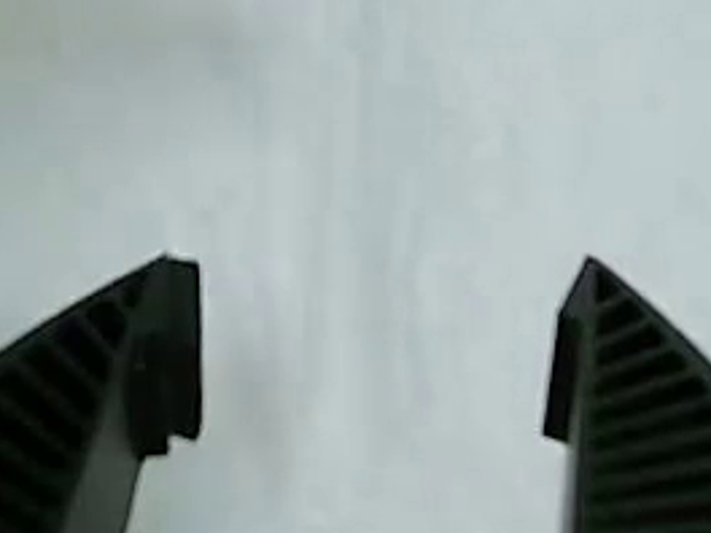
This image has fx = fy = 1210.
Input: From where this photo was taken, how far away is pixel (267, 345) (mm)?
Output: 185 mm.
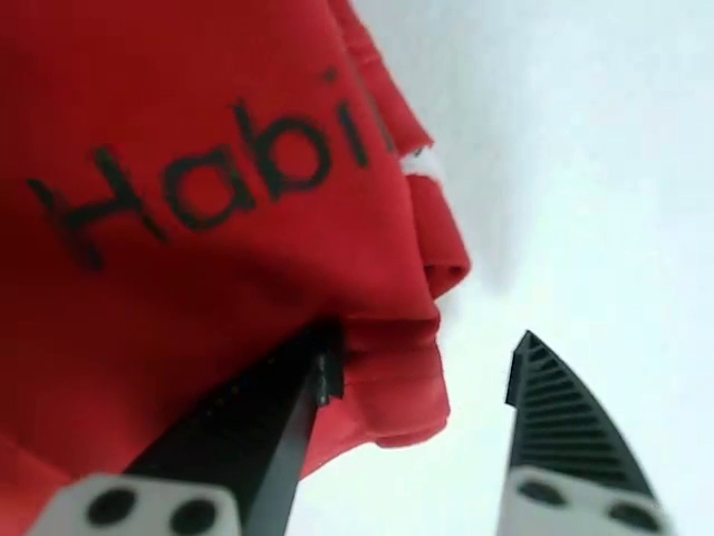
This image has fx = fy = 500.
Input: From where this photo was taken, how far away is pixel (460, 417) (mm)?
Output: 147 mm.
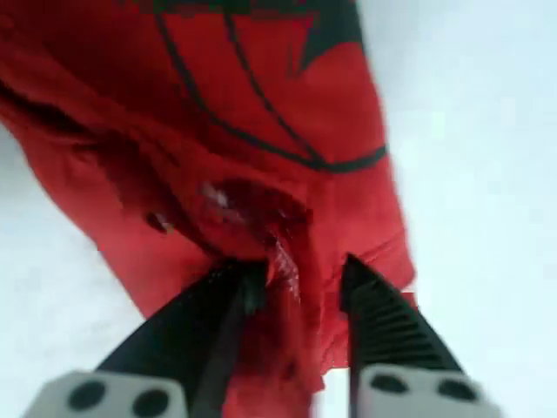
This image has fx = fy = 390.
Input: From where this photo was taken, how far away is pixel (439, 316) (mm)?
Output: 210 mm.
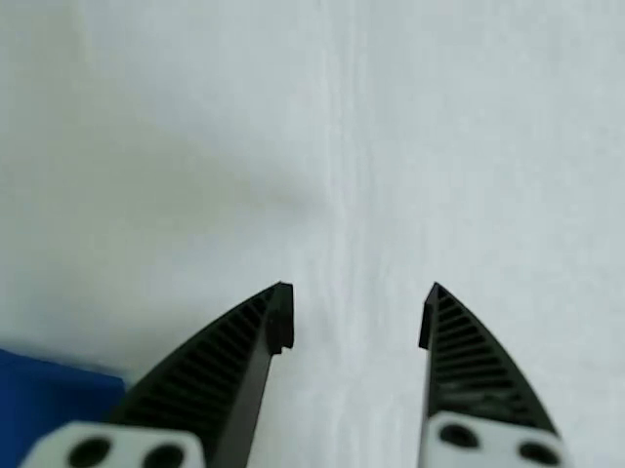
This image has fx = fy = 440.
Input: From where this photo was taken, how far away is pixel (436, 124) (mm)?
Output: 164 mm.
